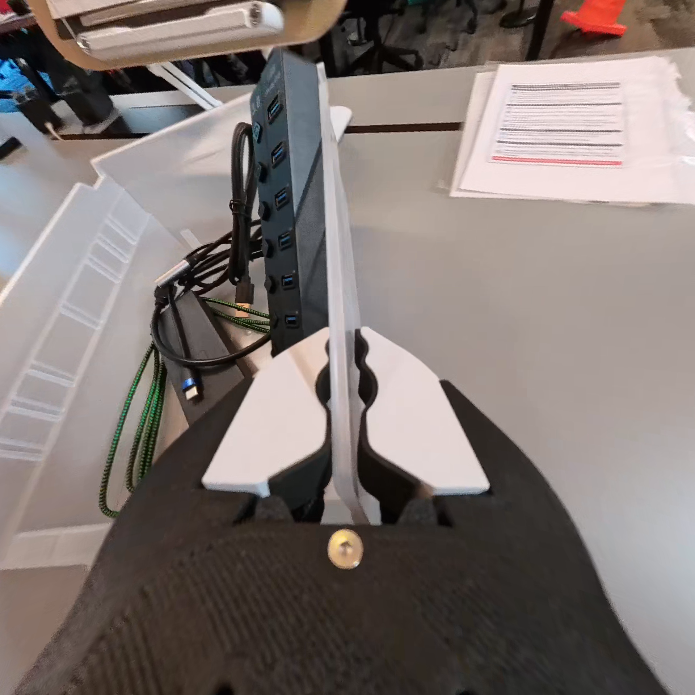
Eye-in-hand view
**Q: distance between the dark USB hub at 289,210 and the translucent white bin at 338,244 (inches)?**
about 1.9in

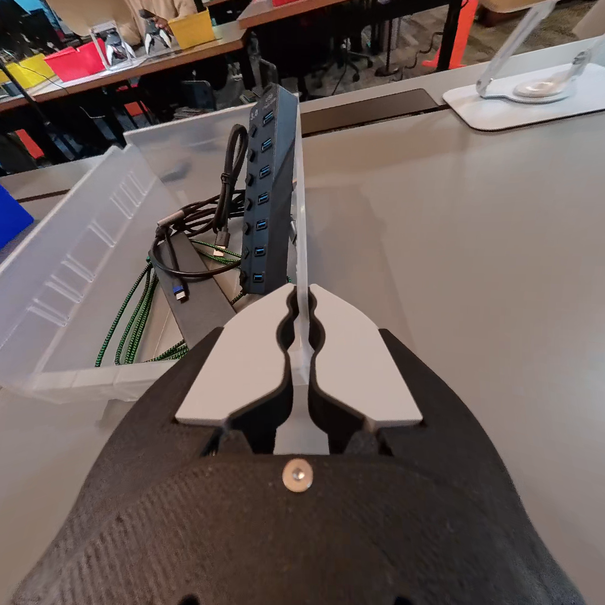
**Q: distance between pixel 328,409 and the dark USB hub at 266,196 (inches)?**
about 7.0in

